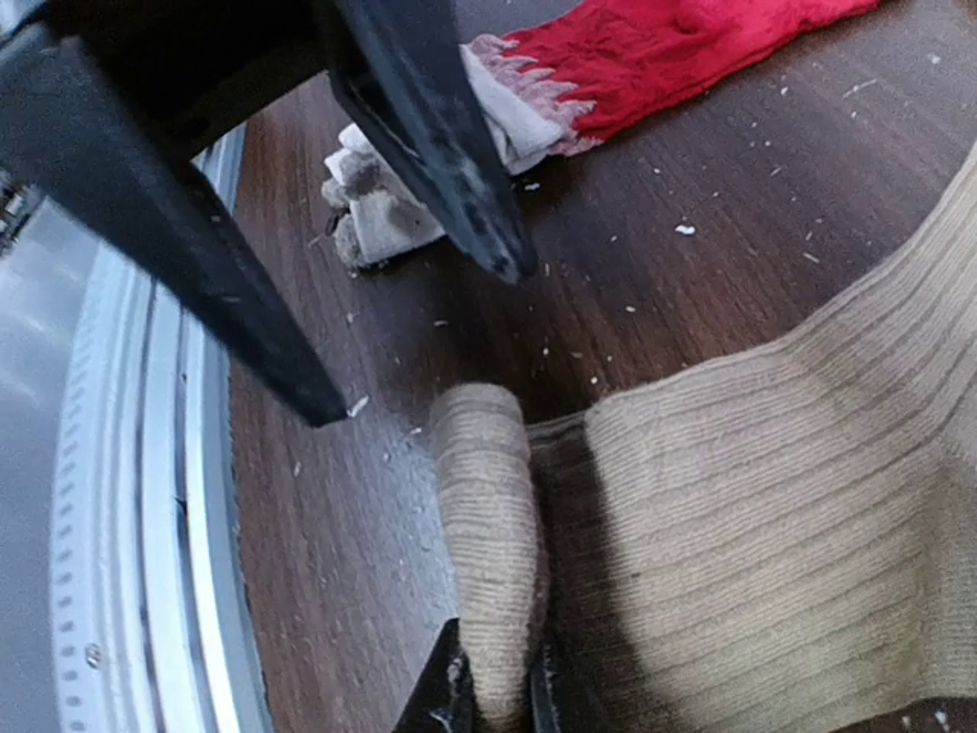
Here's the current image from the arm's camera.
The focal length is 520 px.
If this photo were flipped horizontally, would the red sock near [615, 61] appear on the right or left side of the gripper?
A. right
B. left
B
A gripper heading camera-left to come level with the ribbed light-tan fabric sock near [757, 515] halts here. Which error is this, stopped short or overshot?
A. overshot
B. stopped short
A
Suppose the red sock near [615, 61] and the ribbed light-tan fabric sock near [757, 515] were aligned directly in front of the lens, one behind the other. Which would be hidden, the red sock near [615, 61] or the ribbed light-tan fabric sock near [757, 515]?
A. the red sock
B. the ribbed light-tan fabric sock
A
